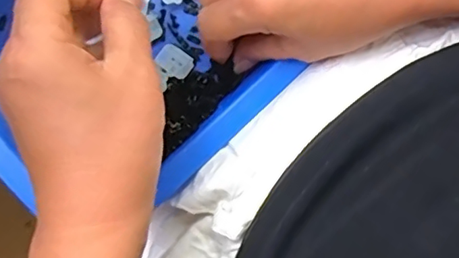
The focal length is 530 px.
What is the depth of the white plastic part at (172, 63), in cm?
33.4
